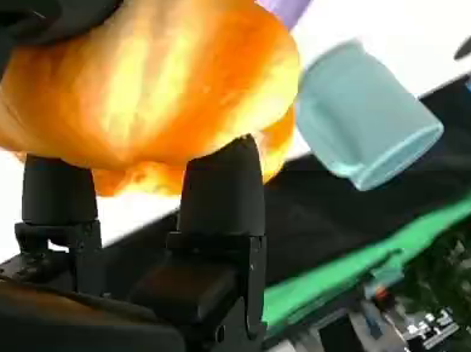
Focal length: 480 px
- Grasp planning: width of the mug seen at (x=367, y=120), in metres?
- About 0.08 m across.
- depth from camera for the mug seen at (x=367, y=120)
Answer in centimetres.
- Maybe 35 cm.
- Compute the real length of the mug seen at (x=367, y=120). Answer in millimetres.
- It's 118 mm long.
